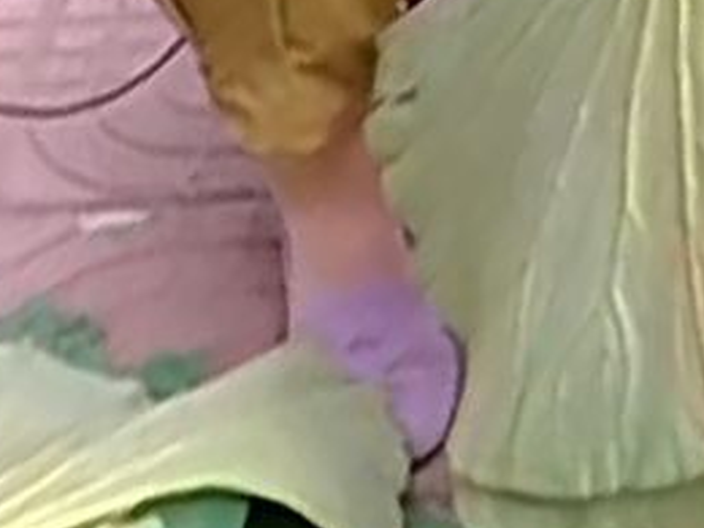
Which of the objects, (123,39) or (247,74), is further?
(123,39)

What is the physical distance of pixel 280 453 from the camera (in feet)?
3.443

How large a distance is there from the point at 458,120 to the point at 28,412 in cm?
33.5

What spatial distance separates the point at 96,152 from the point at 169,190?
0.232 feet

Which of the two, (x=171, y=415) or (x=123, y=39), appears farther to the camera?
(x=123, y=39)

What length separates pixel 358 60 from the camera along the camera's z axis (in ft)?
3.554

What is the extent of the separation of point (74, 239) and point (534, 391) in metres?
0.653

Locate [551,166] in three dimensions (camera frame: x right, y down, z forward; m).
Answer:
(0.082, -0.040, 0.819)

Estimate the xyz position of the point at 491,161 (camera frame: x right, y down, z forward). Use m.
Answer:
(0.062, -0.046, 0.884)

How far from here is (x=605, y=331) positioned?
0.783m

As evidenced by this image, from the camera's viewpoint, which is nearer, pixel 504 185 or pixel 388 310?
pixel 504 185

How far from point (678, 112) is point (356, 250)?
443mm

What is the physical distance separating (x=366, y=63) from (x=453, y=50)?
14.3cm

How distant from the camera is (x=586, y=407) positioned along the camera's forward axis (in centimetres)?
79.3

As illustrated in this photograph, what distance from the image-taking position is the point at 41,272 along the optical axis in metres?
1.389

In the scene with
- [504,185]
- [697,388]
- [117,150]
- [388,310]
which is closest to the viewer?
[697,388]

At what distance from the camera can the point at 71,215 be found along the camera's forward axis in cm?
142.2

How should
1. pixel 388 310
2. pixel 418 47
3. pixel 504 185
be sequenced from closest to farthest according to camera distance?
pixel 504 185
pixel 418 47
pixel 388 310

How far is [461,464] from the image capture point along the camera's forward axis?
33.88 inches

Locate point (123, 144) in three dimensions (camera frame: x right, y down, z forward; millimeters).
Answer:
(-165, -87, 1478)

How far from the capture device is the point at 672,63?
74.9 cm

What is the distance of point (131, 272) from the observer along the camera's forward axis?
138.2 centimetres

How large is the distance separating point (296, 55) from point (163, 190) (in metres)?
0.431
